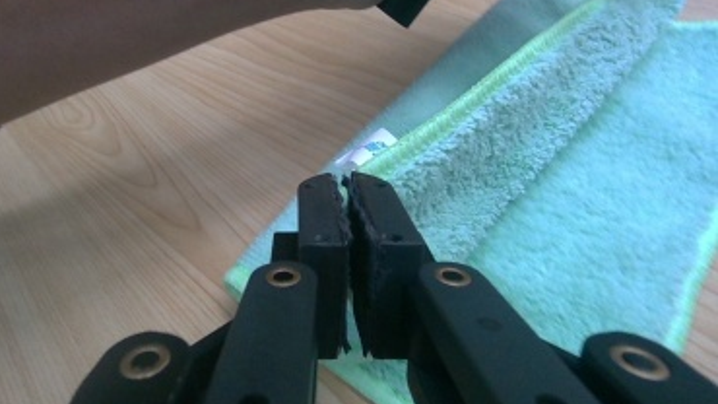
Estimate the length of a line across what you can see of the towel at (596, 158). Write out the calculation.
True size: about 15.7 cm
Opposite edges: (472, 29), (706, 272)
Size in the image = sqrt((706 - 472)^2 + (272 - 29)^2) = 337 px
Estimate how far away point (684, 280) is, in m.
0.136
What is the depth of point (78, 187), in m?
0.214
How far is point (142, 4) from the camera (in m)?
0.137
